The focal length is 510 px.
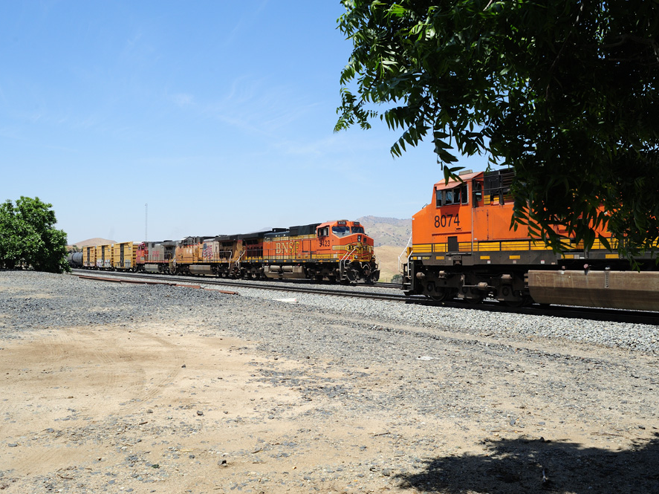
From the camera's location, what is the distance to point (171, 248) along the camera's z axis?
55.3 m

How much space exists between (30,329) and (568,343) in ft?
39.7

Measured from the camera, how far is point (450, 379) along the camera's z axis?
732 cm

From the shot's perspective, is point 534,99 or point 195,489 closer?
point 534,99

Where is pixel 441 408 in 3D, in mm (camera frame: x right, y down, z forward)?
(1325, 1902, 5995)

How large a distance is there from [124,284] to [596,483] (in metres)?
29.6

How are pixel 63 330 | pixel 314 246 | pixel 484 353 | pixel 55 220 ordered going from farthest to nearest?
pixel 55 220
pixel 314 246
pixel 63 330
pixel 484 353

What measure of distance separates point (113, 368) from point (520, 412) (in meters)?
5.98

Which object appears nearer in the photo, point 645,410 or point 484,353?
point 645,410

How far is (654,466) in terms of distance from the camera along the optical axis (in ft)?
14.1

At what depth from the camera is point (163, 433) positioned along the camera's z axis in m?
5.20

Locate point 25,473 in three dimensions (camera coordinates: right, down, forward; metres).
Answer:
(-2.50, 1.87, 4.28)

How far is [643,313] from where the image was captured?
47.6ft

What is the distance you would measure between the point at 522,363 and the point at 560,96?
6157mm

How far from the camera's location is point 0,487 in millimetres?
4014

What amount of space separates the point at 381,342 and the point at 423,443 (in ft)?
17.6

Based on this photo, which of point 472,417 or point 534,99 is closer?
point 534,99

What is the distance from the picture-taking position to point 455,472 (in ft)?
13.9

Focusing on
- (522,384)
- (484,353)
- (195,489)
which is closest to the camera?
(195,489)

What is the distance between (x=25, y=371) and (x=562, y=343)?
32.3ft

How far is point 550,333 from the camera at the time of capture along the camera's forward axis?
11553 mm

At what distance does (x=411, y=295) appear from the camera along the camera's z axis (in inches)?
794

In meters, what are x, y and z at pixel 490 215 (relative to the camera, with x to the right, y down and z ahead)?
(5.12, -1.01, 16.09)
